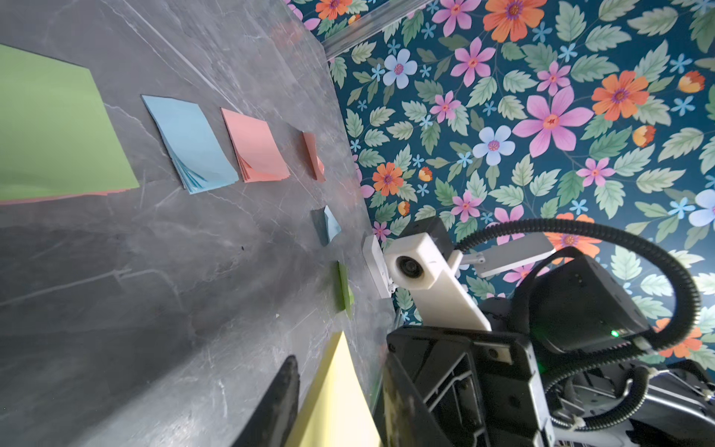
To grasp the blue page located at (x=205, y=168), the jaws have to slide left.
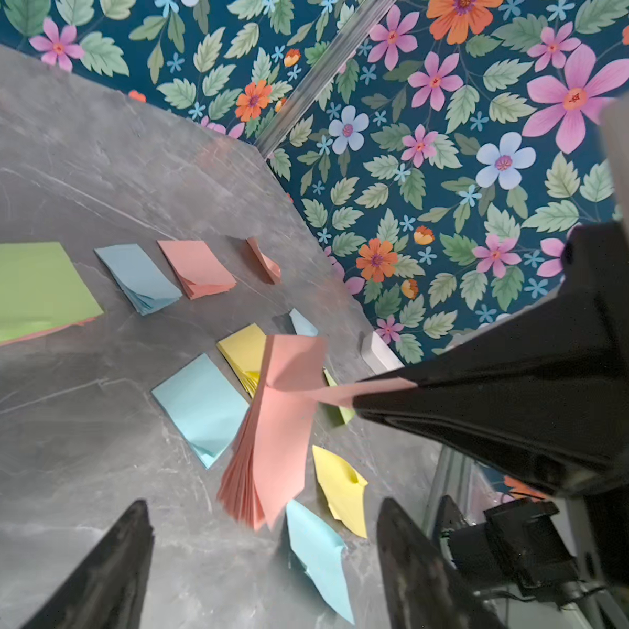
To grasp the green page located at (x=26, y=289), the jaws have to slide left.
